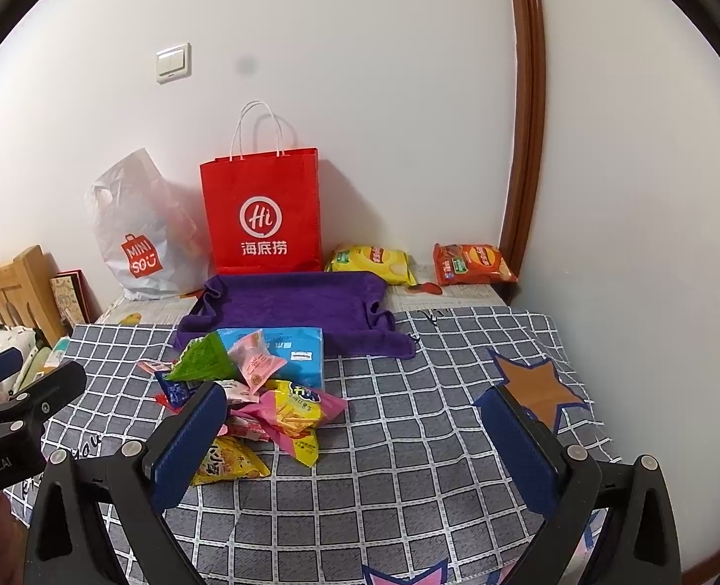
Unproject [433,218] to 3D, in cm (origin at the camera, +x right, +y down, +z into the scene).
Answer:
(17.6, -17.8, 69.8)

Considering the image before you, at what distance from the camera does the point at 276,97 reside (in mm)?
519

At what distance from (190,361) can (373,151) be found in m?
0.54

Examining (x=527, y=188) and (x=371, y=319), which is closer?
(x=371, y=319)

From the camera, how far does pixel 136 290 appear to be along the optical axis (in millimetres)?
548

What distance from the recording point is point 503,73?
508 millimetres

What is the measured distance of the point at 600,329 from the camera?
41.8 centimetres

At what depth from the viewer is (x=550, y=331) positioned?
20.54 inches

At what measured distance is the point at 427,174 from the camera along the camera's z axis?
0.64 metres

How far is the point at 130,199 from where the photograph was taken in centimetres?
42.8

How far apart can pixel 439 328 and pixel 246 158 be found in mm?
464

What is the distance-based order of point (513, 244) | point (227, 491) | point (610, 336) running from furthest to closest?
1. point (513, 244)
2. point (610, 336)
3. point (227, 491)

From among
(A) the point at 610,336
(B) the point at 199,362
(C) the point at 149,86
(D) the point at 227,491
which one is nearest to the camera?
(D) the point at 227,491

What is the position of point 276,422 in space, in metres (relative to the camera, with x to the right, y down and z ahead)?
(-0.085, 0.133, 0.283)

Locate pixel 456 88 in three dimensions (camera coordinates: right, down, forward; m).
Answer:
(0.215, -0.452, 0.534)

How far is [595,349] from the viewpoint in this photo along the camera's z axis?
1.396ft

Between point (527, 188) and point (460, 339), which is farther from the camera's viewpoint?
point (527, 188)

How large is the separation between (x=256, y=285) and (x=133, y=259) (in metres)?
0.29

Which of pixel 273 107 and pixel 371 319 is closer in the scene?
pixel 371 319

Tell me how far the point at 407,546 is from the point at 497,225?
72.5 centimetres

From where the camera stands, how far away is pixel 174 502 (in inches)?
2.22

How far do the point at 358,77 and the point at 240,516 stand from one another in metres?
0.74

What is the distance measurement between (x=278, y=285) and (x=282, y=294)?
2.6cm
